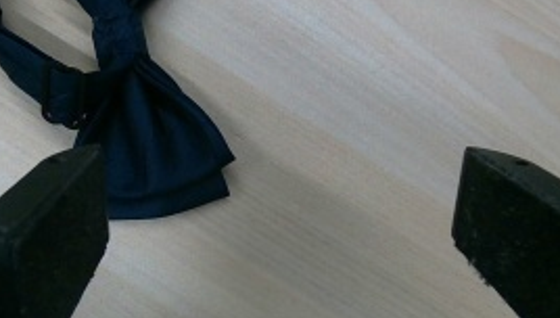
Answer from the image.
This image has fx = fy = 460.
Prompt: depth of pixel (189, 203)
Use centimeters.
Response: 15.2 centimeters

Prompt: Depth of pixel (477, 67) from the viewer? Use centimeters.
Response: 17.3 centimeters

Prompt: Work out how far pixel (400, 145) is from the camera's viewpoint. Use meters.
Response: 0.168 meters

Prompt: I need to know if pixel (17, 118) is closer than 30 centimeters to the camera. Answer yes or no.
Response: yes

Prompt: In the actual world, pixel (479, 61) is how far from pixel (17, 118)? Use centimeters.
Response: 16.7 centimeters

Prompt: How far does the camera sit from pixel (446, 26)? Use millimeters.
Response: 172 millimeters

